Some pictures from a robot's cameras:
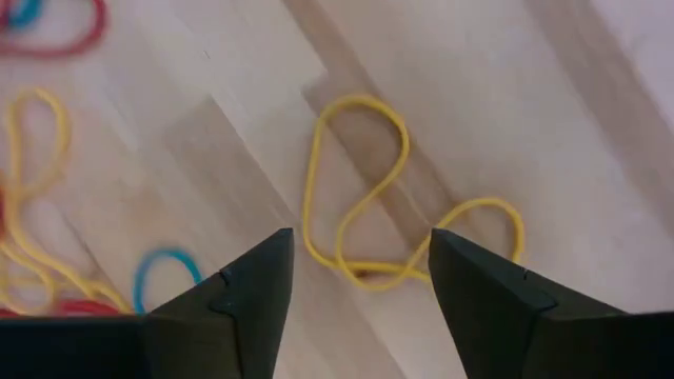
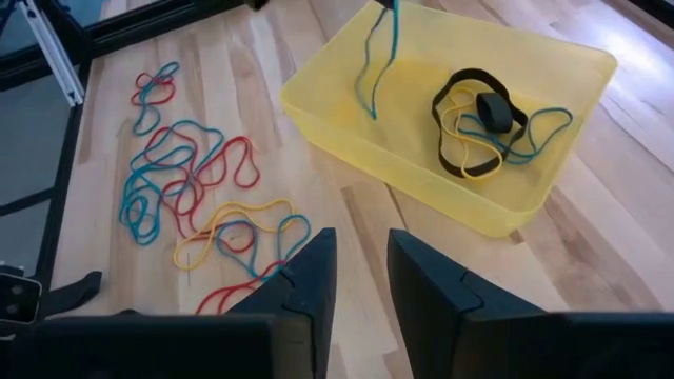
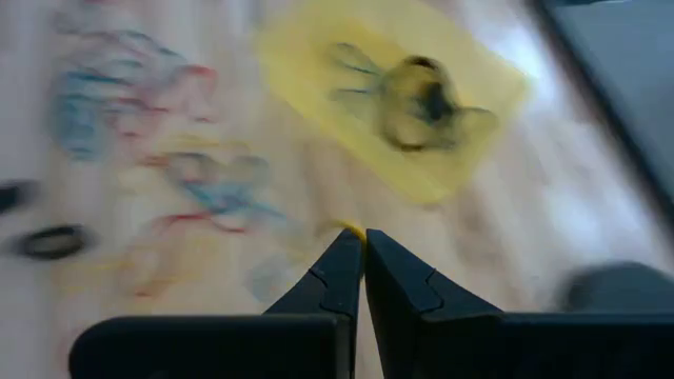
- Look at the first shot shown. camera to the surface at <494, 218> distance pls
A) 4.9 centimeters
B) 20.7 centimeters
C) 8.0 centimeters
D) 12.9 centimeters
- D) 12.9 centimeters
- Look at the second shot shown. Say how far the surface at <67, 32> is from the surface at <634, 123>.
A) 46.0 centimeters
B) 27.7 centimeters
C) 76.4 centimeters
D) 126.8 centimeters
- C) 76.4 centimeters
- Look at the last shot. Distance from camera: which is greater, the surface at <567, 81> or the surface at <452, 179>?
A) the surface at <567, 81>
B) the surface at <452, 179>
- A) the surface at <567, 81>
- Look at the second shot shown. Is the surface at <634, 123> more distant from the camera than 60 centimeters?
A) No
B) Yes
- A) No
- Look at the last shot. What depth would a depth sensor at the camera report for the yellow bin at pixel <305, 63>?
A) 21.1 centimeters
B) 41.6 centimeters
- B) 41.6 centimeters
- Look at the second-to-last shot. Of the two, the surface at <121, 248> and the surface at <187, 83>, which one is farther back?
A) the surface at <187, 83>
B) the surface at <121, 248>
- A) the surface at <187, 83>
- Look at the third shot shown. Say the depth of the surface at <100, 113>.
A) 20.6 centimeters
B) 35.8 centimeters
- B) 35.8 centimeters
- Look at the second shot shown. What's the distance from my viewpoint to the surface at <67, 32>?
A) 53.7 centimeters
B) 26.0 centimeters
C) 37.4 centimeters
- A) 53.7 centimeters
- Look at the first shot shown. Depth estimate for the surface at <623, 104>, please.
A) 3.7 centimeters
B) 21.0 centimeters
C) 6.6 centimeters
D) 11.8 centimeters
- D) 11.8 centimeters
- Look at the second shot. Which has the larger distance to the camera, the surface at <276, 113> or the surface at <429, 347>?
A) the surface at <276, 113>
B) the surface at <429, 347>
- A) the surface at <276, 113>
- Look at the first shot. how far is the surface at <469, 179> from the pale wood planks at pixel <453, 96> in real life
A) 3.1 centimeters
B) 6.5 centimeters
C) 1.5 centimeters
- A) 3.1 centimeters
